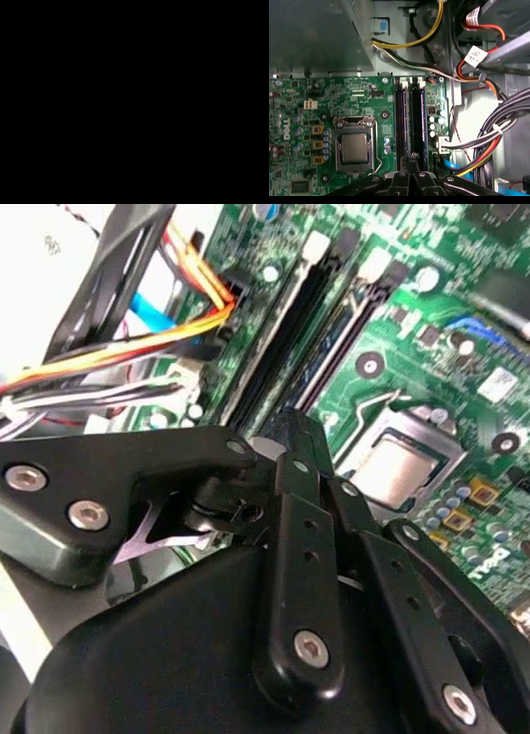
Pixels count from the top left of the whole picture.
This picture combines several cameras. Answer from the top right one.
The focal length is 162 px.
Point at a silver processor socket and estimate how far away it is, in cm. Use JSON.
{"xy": [354, 147], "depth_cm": 19.5}
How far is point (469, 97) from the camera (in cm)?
22.7
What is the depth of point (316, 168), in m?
0.20
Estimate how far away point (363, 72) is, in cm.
21.2
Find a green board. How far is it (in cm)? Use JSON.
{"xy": [330, 94], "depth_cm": 20.3}
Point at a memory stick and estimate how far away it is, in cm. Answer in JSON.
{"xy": [423, 122], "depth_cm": 18.9}
